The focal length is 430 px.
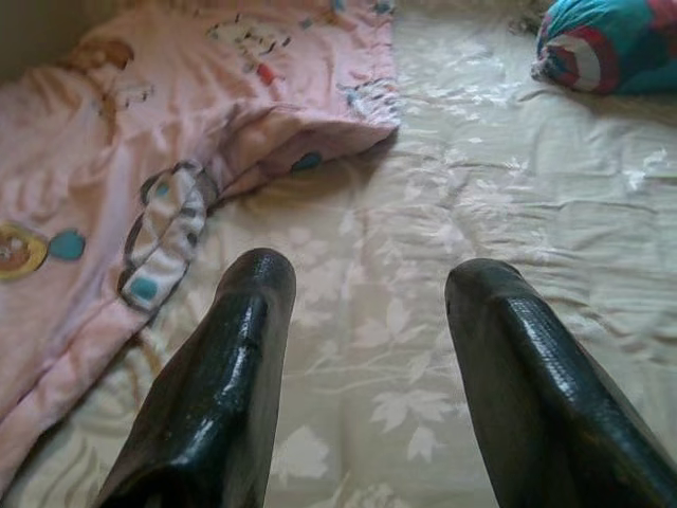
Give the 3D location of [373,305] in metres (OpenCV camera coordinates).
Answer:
(0.041, 0.056, 0.475)

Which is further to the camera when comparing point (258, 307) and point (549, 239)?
point (549, 239)

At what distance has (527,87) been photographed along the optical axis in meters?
0.86

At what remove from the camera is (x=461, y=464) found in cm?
36.2

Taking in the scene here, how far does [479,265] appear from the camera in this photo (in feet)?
0.32

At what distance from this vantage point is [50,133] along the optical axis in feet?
2.07

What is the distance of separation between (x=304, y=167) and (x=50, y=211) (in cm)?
32.4

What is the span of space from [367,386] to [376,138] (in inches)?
15.74

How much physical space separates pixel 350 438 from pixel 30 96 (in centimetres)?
76.0

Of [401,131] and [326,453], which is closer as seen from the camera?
[326,453]

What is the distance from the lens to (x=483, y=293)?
0.273ft

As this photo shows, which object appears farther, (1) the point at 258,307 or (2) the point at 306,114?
(2) the point at 306,114

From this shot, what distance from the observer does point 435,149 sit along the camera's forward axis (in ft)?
2.30

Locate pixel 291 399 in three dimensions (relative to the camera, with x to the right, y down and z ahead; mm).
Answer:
(-42, 133, 395)

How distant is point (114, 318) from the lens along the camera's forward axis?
1.374 ft

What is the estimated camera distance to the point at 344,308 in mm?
470

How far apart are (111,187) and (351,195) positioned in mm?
305

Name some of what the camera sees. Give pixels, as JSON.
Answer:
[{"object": "pink cartoon blanket", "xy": [128, 128]}]
